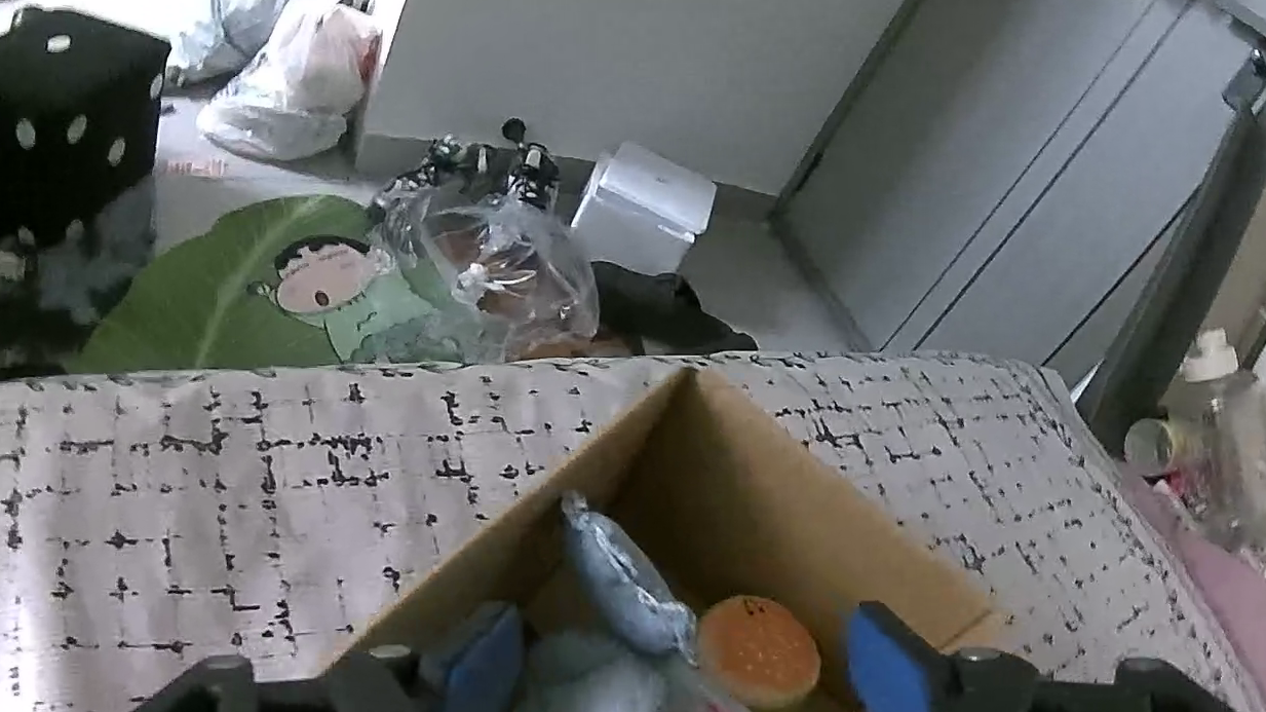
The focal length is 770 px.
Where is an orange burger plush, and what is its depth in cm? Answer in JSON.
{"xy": [760, 656], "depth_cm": 27.7}
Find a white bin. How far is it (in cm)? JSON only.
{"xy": [645, 201], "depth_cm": 120.2}
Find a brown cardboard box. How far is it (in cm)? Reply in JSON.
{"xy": [758, 469], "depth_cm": 28.4}
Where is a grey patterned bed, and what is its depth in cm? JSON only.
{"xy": [131, 530], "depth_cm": 22.0}
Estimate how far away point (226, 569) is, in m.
0.235
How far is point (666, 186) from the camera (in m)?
1.266
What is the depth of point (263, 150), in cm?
104.5
